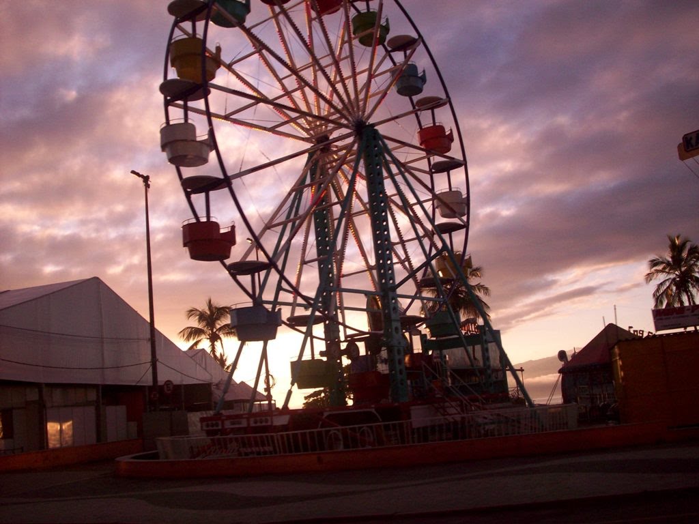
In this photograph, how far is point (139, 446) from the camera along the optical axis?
2914cm

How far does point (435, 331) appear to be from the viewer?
25172mm

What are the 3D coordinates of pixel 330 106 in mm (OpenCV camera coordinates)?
(-608, -4854, 23250)

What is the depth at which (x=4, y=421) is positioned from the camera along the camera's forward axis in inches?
1076

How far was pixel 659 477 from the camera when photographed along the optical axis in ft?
32.3

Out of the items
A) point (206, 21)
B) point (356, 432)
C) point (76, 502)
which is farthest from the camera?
point (206, 21)

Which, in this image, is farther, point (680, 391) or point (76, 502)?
point (680, 391)

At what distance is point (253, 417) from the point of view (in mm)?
18125

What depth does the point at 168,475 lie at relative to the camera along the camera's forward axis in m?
16.2

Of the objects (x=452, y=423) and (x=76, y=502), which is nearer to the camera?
(x=76, y=502)

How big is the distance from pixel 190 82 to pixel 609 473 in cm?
1486

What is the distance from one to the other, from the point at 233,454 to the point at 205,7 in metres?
12.1

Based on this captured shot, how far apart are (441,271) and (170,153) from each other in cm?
1308

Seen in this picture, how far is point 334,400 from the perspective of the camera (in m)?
24.0

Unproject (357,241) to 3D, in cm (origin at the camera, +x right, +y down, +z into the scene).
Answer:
(29, -74, 2748)

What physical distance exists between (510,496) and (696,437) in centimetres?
755

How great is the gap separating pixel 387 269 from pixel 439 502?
1172 cm

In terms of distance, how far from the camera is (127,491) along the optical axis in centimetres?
1454

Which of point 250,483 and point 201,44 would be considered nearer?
point 250,483

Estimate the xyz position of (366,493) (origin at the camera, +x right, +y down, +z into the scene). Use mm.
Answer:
(259, 3449, 11070)

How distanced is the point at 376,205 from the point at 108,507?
11.9m

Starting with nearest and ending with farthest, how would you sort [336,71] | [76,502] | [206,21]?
[76,502], [206,21], [336,71]

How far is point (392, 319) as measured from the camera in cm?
2075
